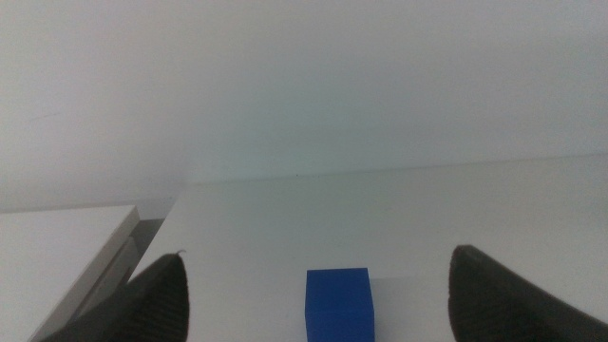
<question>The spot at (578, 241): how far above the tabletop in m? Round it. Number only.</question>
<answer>0.00</answer>
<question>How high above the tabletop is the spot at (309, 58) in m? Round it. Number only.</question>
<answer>0.17</answer>
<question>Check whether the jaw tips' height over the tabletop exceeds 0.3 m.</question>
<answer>No.</answer>
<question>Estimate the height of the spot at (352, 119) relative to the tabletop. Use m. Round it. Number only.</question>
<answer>0.08</answer>
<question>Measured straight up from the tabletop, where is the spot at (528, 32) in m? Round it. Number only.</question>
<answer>0.18</answer>
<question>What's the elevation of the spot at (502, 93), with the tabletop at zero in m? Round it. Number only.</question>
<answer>0.10</answer>
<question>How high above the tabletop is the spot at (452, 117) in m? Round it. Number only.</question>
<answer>0.07</answer>
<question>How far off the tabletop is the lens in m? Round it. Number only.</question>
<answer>0.27</answer>
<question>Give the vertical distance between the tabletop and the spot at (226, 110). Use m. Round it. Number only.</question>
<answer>0.11</answer>
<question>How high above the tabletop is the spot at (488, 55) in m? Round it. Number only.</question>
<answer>0.15</answer>
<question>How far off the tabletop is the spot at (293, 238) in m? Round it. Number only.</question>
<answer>0.00</answer>
